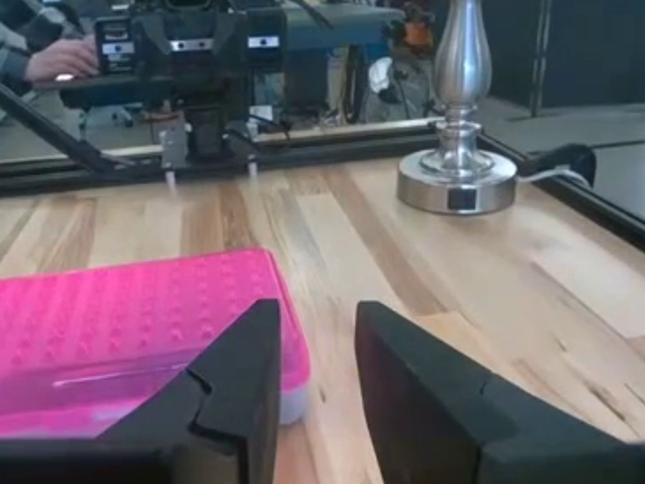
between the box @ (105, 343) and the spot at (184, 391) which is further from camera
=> the box @ (105, 343)
